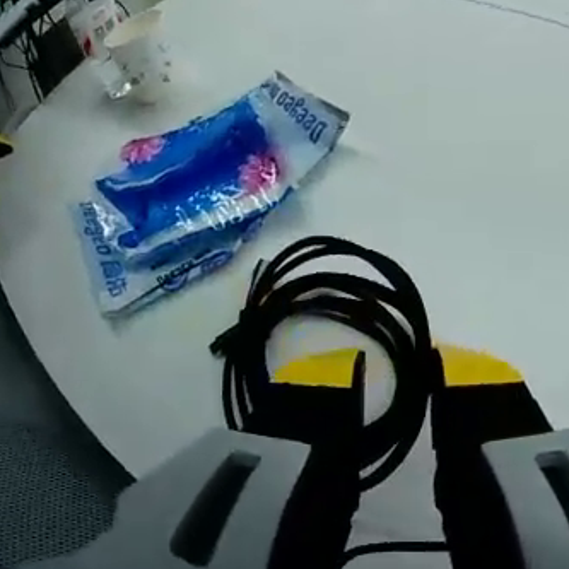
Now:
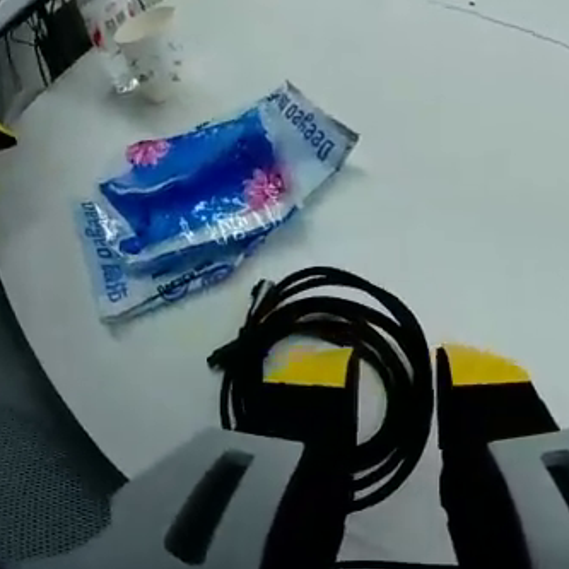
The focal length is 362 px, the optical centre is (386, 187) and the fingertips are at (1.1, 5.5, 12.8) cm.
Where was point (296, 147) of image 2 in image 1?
[289, 131]
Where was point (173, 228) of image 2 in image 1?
[169, 218]
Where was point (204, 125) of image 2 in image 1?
[197, 119]
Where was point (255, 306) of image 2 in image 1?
[254, 286]
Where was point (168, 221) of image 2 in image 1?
[165, 212]
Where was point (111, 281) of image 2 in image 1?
[111, 276]
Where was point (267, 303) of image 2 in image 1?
[265, 281]
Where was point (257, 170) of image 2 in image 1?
[250, 155]
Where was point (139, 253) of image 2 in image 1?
[137, 246]
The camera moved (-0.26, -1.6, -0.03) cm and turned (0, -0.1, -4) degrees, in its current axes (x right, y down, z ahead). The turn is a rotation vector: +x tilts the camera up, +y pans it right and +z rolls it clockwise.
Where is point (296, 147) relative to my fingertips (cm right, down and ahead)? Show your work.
Same point in image 1: (289, 131)
Lens distortion: small
Corrected for the turn = (289, 131) rotated by (0, 0.1, 4) degrees = (294, 124)
Parallax in y = 124 - 147 = -23 px
Pixels from centre = 124 - 187 = -63 px
Depth = (focal length * move down - pixels from centre * move ahead) / parallax = (362 * (-1.6) - (-63) * (-0.03)) / (-23) = (-579.2 - 1.89) / (-23) = -581.09 / (-23) = 25.3 cm
Right of the camera ~ -6.4 cm
Down from the camera ~ -2.9 cm
From the fingertips = (right, down, depth) - fingertips = (-6.4, -2.9, 25.3) - (1.1, 5.5, 12.8) = (-7.5, -8.4, 12.5) cm
Between the fingers? no
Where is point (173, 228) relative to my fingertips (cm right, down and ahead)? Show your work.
Same point in image 1: (169, 218)
Lens distortion: too large to triangulate
Depth by eye ~ 19.8 cm
Right of the camera ~ -13.4 cm
Down from the camera ~ 2.5 cm
From the fingertips = (right, down, depth) - fingertips = (-13.4, 2.5, 19.8) - (1.1, 5.5, 12.8) = (-14.5, -3.0, 7.0) cm
Between the fingers? no
